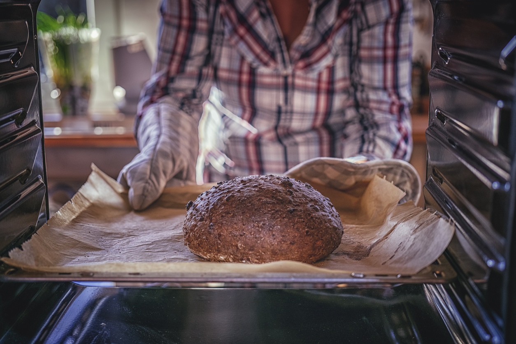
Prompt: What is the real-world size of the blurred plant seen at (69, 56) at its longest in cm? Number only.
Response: 28.5

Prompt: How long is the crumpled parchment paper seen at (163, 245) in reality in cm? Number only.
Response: 47.5

